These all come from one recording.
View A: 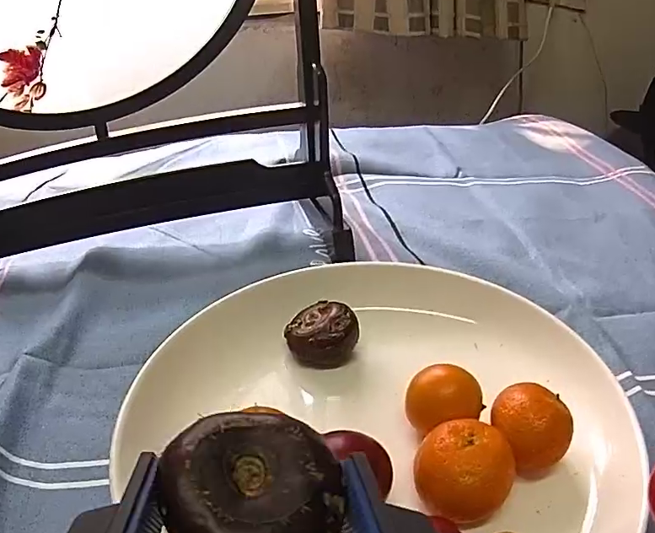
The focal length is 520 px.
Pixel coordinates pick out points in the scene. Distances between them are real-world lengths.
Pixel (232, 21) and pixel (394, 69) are 81 centimetres apart.
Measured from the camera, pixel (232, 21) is 37 centimetres away.
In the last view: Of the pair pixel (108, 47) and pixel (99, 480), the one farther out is pixel (108, 47).
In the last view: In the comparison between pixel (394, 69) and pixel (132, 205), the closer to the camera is pixel (132, 205).
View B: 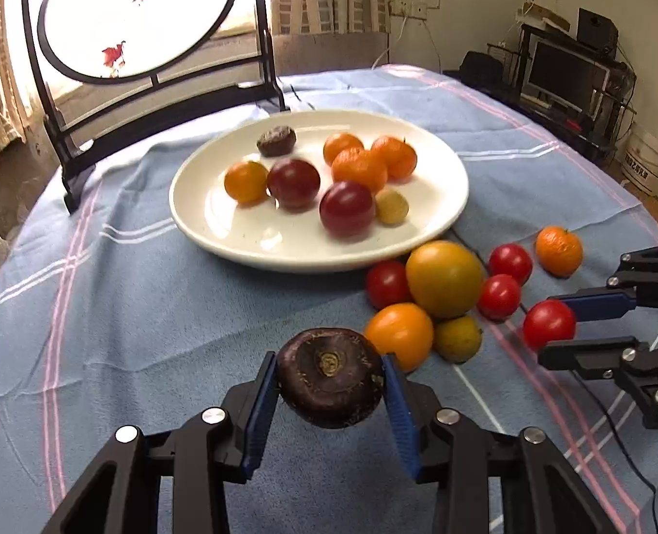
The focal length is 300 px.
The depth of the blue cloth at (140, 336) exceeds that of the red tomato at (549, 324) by 5 centimetres.
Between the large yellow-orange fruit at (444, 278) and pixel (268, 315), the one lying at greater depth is pixel (268, 315).
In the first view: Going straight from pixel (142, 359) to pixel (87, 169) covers 36 centimetres.
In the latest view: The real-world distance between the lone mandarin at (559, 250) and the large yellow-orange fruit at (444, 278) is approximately 13 centimetres.
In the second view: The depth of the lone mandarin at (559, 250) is 18 centimetres.
